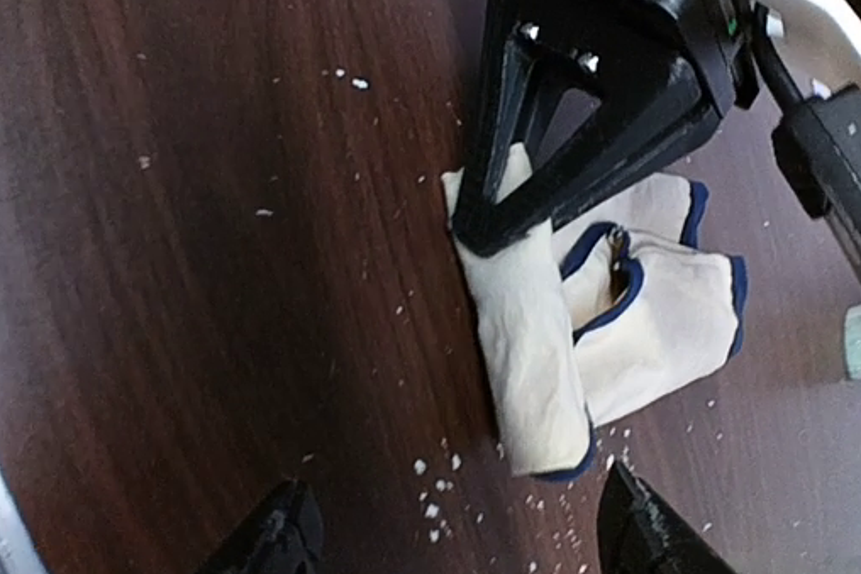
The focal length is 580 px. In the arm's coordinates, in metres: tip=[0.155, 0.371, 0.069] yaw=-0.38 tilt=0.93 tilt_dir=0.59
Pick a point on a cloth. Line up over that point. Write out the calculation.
Cloth: pixel (604, 312)
Going straight down, the gripper lands at: (324, 468)
Offset right in the picture ≈ 0.101 m
Offset up in the picture ≈ 0.046 m
Picture right, in the arm's axes = (cos(yaw), sin(yaw)) = (cos(-0.38), sin(-0.38)) = (0.929, -0.371)
Picture up, in the arm's axes = (-sin(yaw), cos(yaw)) = (0.371, 0.929)
Move = offset right × picture right + offset up × picture up = 0.101 × (0.929, -0.371) + 0.046 × (0.371, 0.929) = (0.111, 0.005) m
New position = tip + move = (0.155, 0.371) + (0.111, 0.005) = (0.266, 0.376) m
Distance to move = √(0.111² + 0.005²) = 0.111 m
Lined up before the move (within 0.02 m)? 0.111 ≥ 0.02, so no
